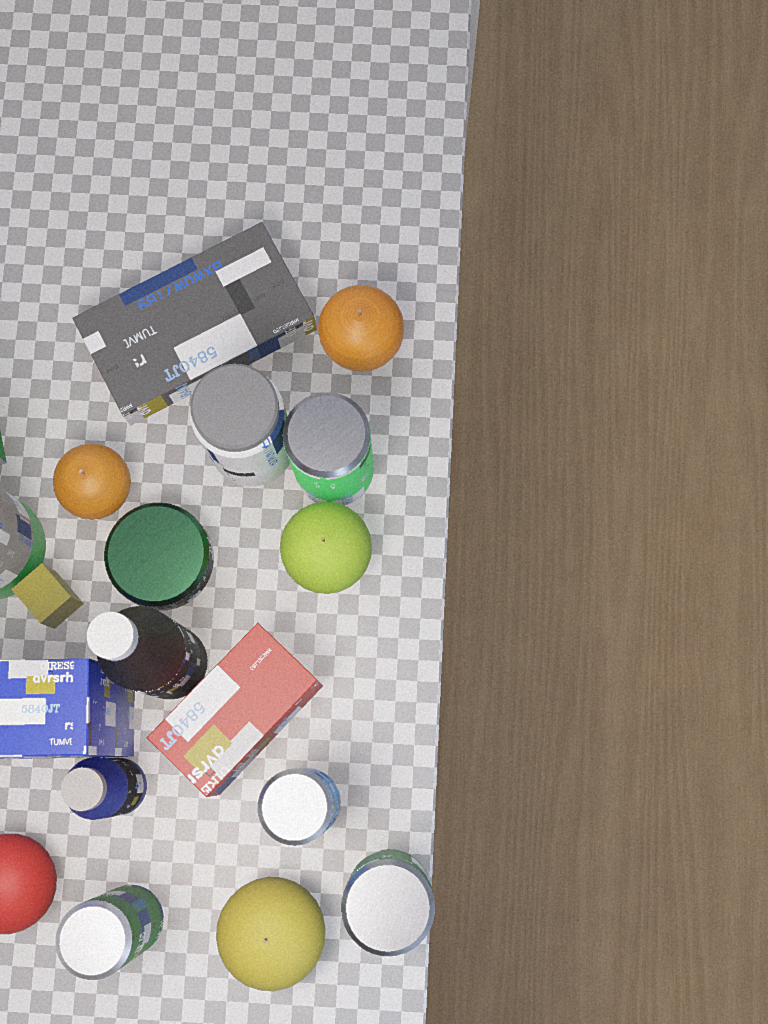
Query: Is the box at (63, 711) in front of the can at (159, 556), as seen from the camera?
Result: yes
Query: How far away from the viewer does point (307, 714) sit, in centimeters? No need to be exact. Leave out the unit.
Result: 108
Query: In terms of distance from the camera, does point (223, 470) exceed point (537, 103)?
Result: no
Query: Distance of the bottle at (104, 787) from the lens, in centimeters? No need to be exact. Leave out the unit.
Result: 95
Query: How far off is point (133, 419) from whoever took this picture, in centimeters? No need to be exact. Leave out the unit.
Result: 111
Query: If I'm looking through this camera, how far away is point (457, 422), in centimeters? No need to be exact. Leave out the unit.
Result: 178
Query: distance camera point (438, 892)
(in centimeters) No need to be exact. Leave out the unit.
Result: 167
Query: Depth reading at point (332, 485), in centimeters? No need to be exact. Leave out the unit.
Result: 102
